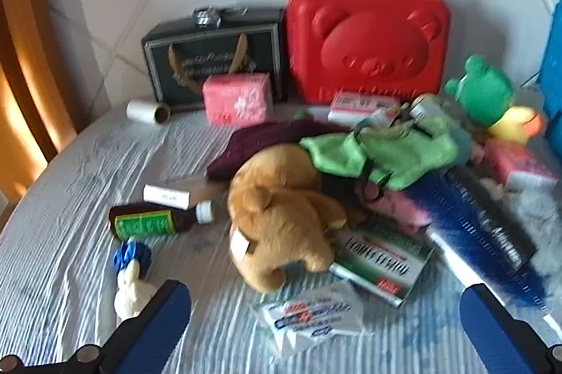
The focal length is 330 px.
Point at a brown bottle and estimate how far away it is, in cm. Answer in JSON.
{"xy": [156, 220], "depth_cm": 38.6}
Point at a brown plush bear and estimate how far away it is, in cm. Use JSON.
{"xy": [280, 212], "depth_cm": 29.4}
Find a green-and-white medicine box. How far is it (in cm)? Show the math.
Position in the image: (380, 264)
Edge pixels: (334, 235), (417, 279)
Size in pixels = √((417 - 334)² + (279 - 235)²) = 94 px
Real size ≈ 10.9 cm
Distance = focal length × real size / size in pixels = 330 × 10.9 / 94 = 38.3 cm
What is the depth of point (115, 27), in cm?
55.9
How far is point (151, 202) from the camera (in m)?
0.39
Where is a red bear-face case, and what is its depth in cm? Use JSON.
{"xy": [366, 43], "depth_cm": 50.9}
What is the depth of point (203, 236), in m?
0.41
